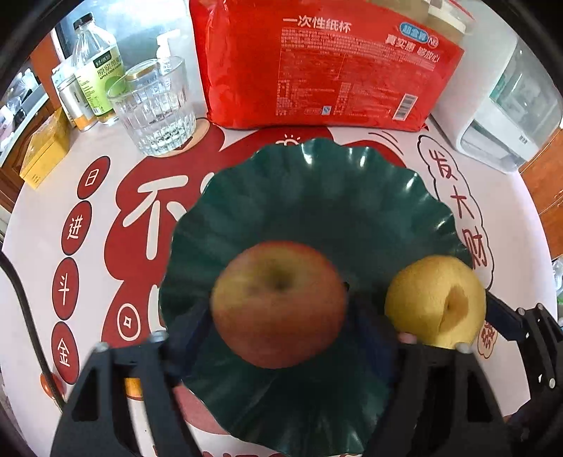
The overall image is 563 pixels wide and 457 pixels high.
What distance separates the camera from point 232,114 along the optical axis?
0.18 m

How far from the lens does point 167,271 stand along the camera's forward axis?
120mm

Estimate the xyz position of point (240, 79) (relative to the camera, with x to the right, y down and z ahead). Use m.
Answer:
(-0.033, -0.133, 0.143)

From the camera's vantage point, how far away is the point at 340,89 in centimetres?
16.2

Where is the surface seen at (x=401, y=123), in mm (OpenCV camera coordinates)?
(152, -144, 212)

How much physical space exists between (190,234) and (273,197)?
0.212 ft

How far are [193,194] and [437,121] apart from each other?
36.4 centimetres

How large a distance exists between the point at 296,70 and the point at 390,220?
5.79 inches

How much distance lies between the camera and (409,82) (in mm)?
150

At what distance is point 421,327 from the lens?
87 mm

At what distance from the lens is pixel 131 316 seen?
13.0 cm

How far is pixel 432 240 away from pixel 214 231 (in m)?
0.17

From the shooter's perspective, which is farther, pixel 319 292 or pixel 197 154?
pixel 197 154

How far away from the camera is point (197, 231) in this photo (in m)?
0.14

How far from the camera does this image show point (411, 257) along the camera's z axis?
5.82 inches

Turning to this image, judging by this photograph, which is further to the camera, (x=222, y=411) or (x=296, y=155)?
(x=296, y=155)

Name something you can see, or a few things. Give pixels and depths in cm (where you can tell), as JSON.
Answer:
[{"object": "green-labelled bottle", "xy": [99, 70]}, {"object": "scalloped dark green plate", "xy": [317, 197], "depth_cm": 16.1}, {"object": "blurred red apple", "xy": [280, 304], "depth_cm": 8.3}, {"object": "ribbed glass tumbler", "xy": [155, 109]}, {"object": "yellow box", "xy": [44, 151]}]

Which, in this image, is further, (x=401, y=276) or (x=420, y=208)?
(x=420, y=208)
